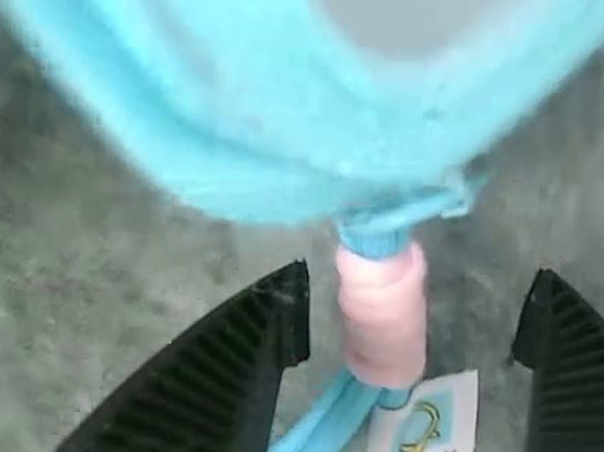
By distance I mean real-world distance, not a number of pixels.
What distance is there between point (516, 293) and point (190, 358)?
0.084m

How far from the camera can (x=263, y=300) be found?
0.121 m

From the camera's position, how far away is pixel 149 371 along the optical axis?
101 millimetres

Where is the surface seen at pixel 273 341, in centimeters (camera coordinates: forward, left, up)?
(11.4, 0.5, -2.0)

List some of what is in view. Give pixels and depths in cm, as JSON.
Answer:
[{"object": "white tag", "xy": [423, 439], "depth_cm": 15.7}]

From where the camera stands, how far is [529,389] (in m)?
0.155

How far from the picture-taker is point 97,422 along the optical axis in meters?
0.091

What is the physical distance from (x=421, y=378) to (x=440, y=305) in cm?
1.8

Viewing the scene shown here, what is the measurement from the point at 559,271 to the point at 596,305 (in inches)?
0.50

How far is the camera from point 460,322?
15.4 cm

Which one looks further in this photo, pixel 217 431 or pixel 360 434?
pixel 360 434

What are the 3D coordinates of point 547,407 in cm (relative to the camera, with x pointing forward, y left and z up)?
(9.2, -3.5, -2.6)

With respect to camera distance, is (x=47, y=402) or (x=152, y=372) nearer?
(x=152, y=372)

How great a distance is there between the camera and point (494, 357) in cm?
15.4

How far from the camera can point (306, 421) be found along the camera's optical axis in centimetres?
15.4

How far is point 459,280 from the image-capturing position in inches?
6.01

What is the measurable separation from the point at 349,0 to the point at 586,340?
91mm
